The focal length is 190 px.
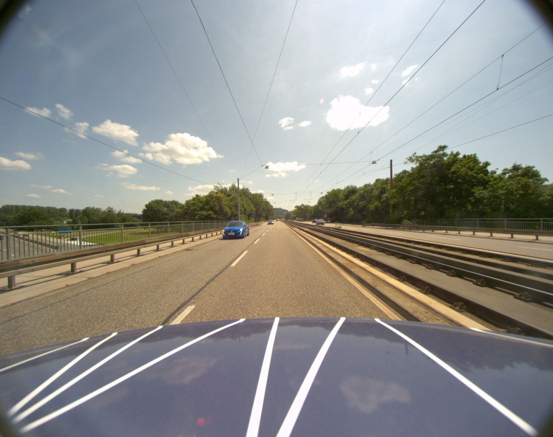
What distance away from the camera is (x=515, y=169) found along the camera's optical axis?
2346cm

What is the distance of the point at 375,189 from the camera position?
46.5 m

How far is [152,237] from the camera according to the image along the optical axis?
47.4 ft

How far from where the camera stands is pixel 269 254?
9138 mm

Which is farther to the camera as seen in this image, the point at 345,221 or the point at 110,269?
the point at 345,221

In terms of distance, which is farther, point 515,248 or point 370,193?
point 370,193

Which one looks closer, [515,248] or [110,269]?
[110,269]

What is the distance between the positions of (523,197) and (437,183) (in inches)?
300

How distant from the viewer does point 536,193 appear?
1952 centimetres

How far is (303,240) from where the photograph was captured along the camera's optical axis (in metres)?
15.0

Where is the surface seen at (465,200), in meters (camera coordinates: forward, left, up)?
(24.71, -23.95, 2.55)

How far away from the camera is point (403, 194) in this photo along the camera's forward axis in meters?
28.8

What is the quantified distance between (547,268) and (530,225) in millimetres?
20302

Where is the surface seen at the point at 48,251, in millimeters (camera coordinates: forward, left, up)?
(7935, 9348, -1243)

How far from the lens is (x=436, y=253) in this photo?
9.02 metres

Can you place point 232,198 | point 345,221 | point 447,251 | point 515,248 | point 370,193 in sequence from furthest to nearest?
1. point 345,221
2. point 232,198
3. point 370,193
4. point 515,248
5. point 447,251

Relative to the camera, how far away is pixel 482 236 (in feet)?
54.5

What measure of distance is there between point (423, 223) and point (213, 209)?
38.1 meters

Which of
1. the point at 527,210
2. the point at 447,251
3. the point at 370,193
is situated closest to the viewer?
the point at 447,251

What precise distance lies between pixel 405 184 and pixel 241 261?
33577 mm

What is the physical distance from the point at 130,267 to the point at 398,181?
3449 centimetres

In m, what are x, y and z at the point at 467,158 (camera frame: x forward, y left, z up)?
(25.32, -24.83, 8.10)

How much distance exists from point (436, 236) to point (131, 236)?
2506 cm
